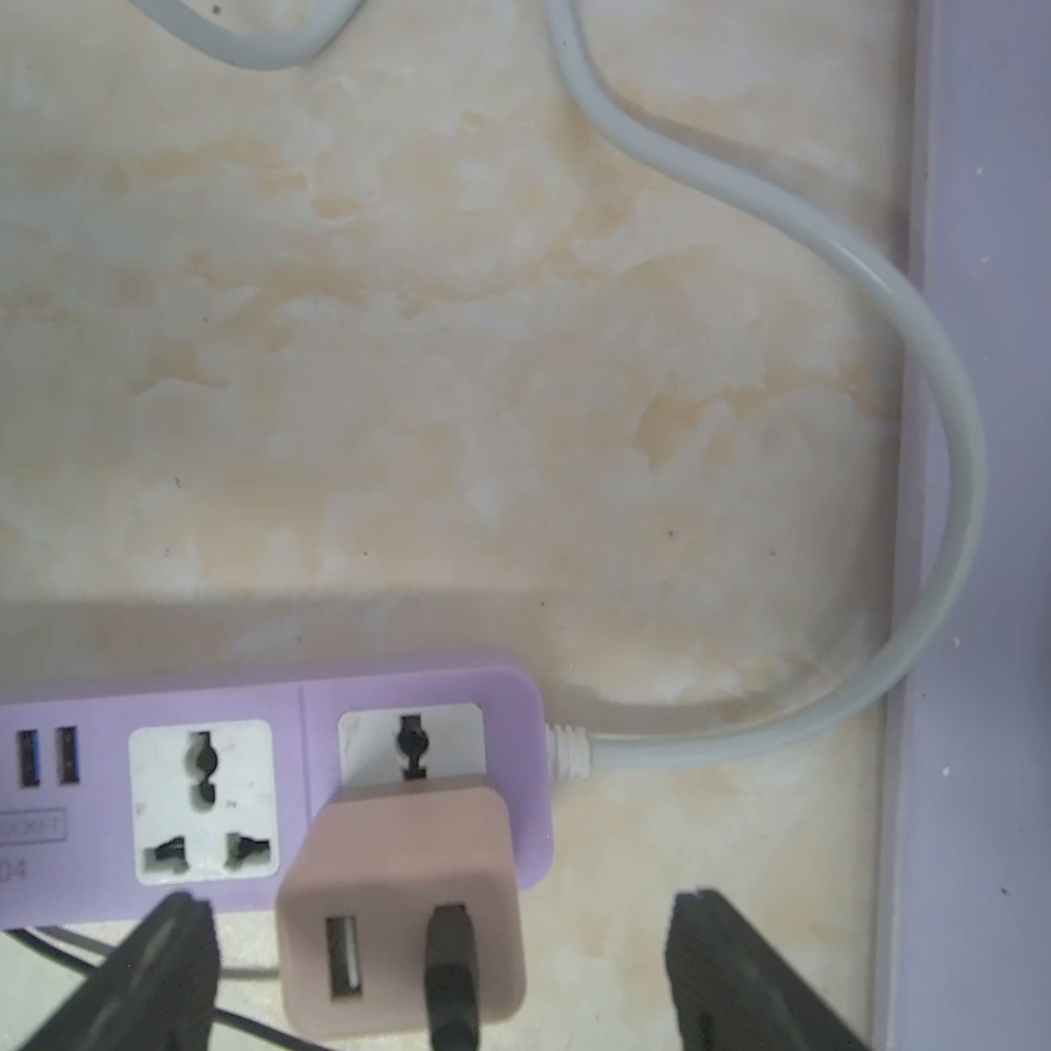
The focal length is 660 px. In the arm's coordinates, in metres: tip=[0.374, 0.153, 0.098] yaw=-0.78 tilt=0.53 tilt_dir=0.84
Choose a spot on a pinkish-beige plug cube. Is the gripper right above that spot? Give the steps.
Pinkish-beige plug cube: at (398, 843)
Where the gripper would land: (451, 786)
Error right in the picture ≈ -0.009 m
Error up in the picture ≈ -0.006 m
Picture right, in the arm's axes = (cos(yaw), sin(yaw)) = (cos(-0.78), sin(-0.78)) = (0.711, -0.703)
Picture up, in the arm's axes = (-sin(yaw), cos(yaw)) = (0.703, 0.711)
Move = error right * picture right + error up * picture up = -0.009 * (0.711, -0.703) + (-0.006) * (0.703, 0.711) = (-0.011, 0.002) m
New position = tip + move = (0.374, 0.153) + (-0.011, 0.002) = (0.363, 0.155) m
Length of the move = sqrt((-0.011)^2 + 0.002^2) = 0.011 m
Lined up (within 0.02 m)? 0.011 < 0.02, so yes
